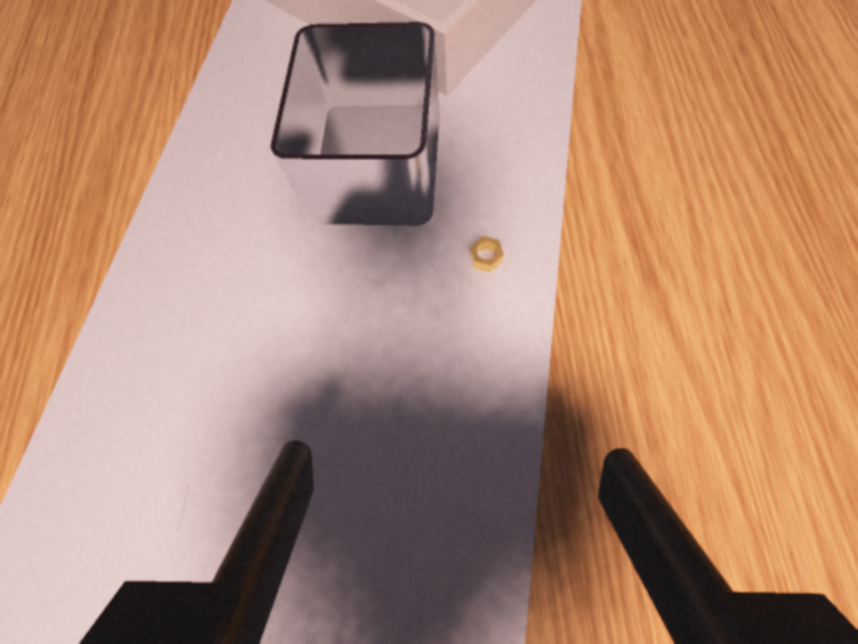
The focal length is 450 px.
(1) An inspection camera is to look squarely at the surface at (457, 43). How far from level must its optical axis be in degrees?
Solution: 0°
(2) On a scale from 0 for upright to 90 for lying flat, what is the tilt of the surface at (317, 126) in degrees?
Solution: 1°
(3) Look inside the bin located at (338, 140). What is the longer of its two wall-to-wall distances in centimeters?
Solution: 6.6 cm
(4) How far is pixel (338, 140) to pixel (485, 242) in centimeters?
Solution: 9.3 cm
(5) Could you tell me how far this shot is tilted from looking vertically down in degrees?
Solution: 21°
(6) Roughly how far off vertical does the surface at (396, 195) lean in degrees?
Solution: 0°
